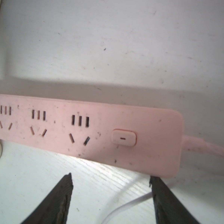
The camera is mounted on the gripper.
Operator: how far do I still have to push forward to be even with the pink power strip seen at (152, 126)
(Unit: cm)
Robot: 1.0cm
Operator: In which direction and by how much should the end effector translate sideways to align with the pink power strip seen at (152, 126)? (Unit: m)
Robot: 0.029m right
